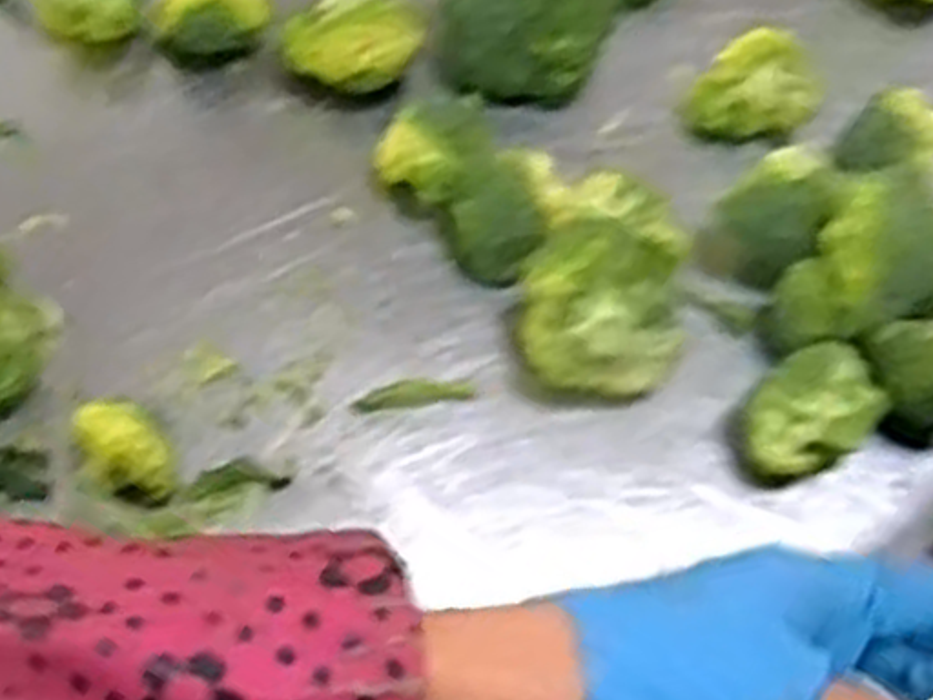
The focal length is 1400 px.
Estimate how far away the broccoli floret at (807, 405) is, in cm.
54.9
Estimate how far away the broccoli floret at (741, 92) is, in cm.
59.2
